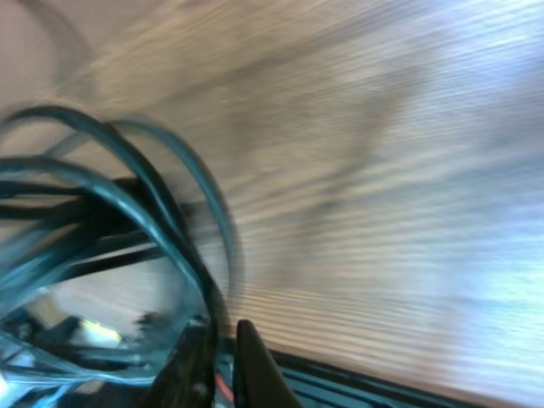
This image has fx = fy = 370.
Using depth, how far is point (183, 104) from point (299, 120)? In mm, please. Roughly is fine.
128

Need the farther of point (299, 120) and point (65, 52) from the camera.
point (65, 52)

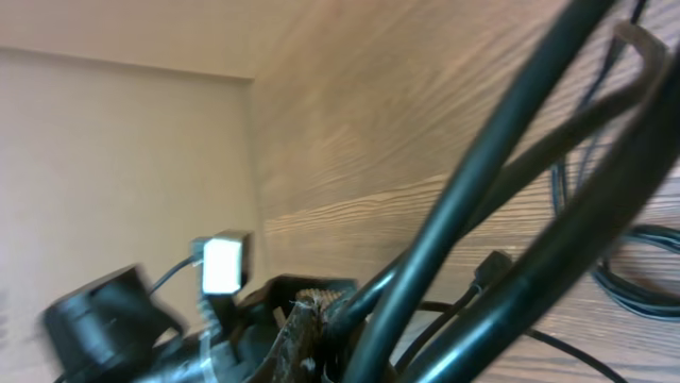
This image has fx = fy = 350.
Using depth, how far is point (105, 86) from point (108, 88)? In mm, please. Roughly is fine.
7

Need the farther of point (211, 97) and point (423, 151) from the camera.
point (211, 97)

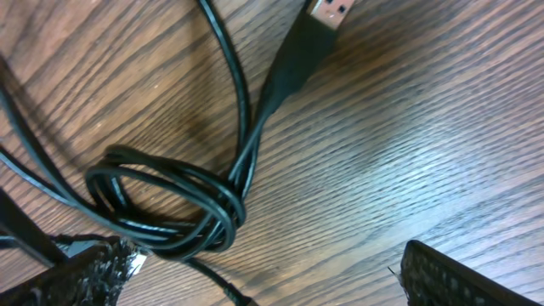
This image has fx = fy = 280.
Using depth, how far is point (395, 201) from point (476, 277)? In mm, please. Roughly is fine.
61

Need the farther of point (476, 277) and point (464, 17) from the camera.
point (464, 17)

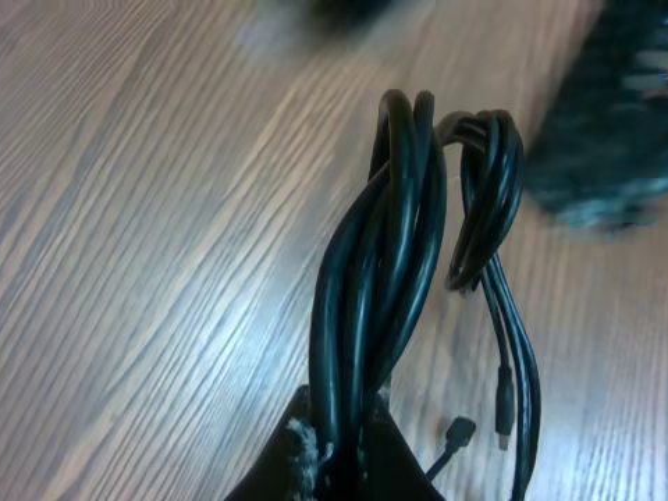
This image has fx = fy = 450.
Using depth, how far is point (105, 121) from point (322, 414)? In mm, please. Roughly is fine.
316

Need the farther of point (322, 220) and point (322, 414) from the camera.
point (322, 220)

